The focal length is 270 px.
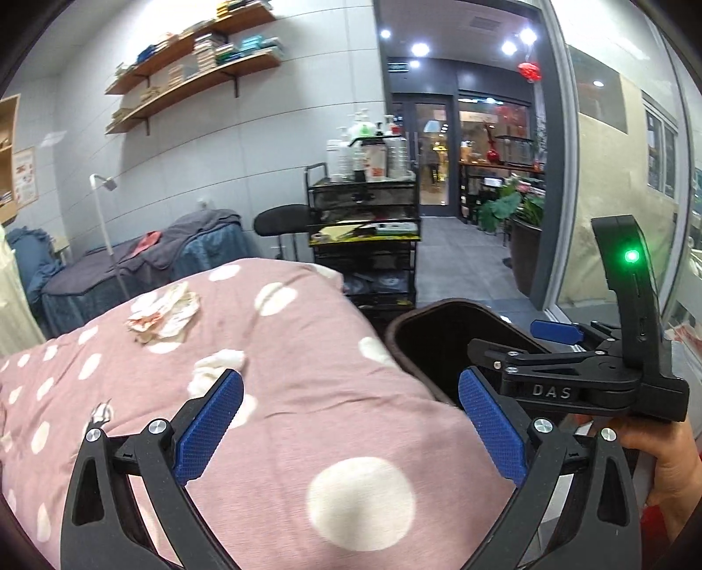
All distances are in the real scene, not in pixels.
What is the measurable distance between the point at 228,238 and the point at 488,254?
258.2 centimetres

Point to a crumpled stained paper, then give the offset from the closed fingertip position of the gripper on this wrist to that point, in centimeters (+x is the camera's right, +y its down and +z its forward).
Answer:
[162,314], offset (-29.7, -0.4, 21.6)

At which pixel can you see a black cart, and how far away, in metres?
(364, 237), 0.726 metres

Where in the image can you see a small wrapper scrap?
(101, 415)

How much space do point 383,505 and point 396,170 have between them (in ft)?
2.72

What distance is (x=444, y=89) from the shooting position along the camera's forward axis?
3.13 metres

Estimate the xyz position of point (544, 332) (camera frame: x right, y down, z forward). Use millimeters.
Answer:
(181, 36, 206)

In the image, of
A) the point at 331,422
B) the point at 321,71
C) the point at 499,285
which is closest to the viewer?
the point at 331,422

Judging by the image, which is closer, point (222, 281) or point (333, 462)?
point (333, 462)

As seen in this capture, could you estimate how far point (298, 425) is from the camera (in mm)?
201

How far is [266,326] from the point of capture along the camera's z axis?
1.152 ft

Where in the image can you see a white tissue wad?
(217, 366)

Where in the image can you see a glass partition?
(614, 176)

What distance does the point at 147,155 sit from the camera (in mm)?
1154

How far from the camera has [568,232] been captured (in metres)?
1.12

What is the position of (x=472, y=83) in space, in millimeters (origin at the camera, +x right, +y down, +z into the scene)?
(1918, -3359, 2991)

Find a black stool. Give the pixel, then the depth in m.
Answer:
(285, 219), 1.126 m

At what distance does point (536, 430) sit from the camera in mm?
60

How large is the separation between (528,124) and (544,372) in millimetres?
5090

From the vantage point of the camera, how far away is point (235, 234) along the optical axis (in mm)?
1125

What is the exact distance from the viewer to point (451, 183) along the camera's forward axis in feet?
12.72

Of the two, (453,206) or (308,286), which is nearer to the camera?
(308,286)

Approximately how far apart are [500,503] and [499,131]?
481.2 centimetres
